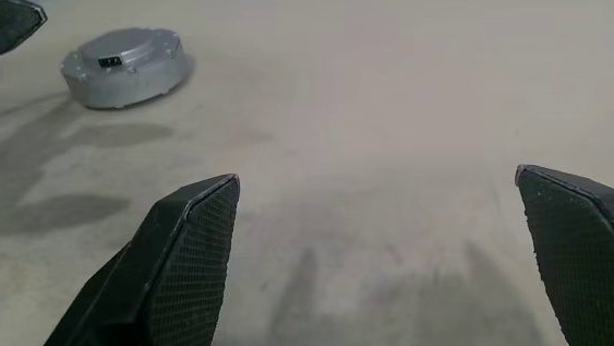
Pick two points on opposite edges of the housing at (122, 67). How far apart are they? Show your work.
Real span ~ 9.0 cm
Edges: (67, 86), (182, 48)
Span in the image = sqrt((182 - 67)**2 + (86 - 48)**2) = 121 px
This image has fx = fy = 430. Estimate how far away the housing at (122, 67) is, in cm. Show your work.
Distance = focal length * real span / span in the image = 430 * 9.0 / 121 = 32.0 cm
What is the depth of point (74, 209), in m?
0.24
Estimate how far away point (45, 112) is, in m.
0.35
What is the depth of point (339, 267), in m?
0.19
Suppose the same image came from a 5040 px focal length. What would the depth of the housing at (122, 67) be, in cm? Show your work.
Distance = focal length * real span / span in the image = 5040 * 9.0 / 121 = 374.9 cm
